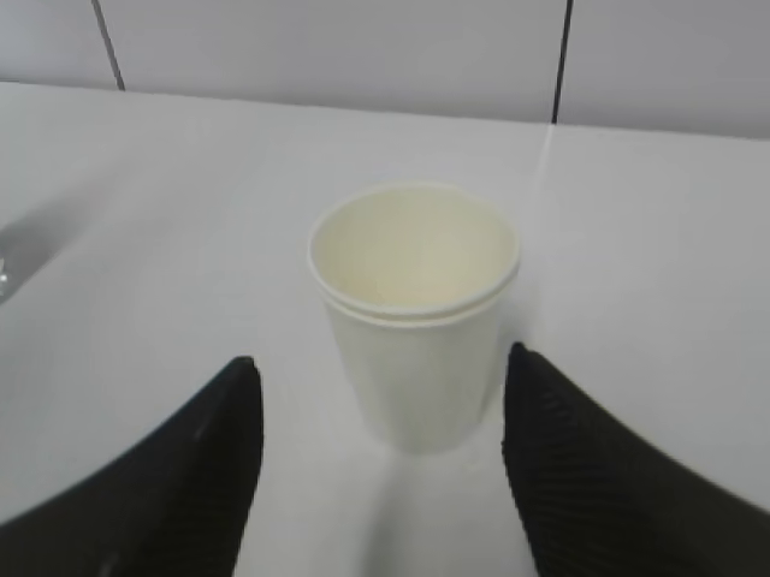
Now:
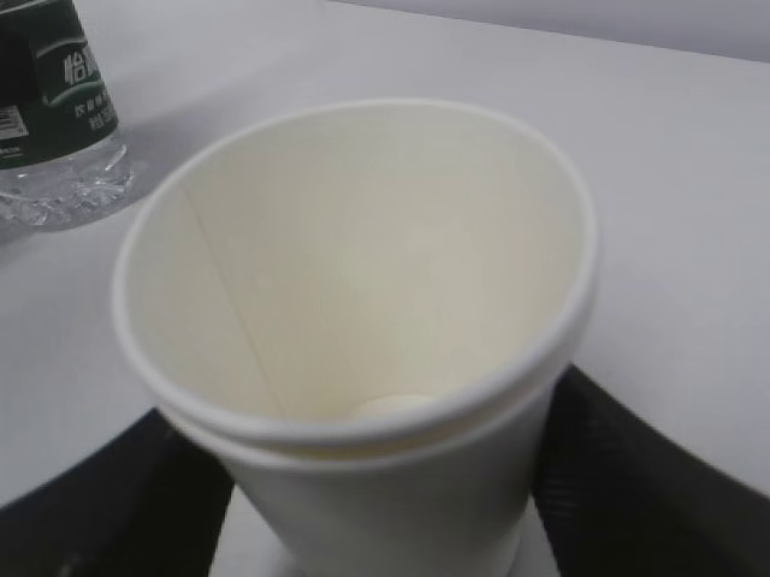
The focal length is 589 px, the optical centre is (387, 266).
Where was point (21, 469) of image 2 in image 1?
[7, 483]
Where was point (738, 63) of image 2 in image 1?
[439, 121]
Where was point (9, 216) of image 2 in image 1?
out of view
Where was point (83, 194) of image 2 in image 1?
out of view
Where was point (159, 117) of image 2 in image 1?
[7, 219]
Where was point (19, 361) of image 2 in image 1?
out of view
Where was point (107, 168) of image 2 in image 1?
out of view
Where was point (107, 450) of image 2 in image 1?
on the gripper
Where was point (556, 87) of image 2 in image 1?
[325, 153]
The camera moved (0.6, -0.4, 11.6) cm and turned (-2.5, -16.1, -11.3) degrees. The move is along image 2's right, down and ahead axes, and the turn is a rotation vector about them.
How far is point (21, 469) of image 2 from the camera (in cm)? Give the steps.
Match in image 1: (7, 483)
Lens distortion: small
Corrected for the turn = (7, 483) rotated by (2.5, 16.1, 11.3) degrees = (186, 376)
Parallax in x = 186 - 21 = 165 px
Pixels from centre = 186 - 387 = -201 px
Depth = (focal length · move right - pixels from centre · move ahead) / parallax = (589 · 0.6 - (-201) · 11.6) / 165 = (353.4 - (-2331.6)) / 165 = 2685 / 165 = 16.3 cm
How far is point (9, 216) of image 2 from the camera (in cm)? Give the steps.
Match in image 1: out of view, so can't triangulate
Depth by eye ≈ 24.0 cm
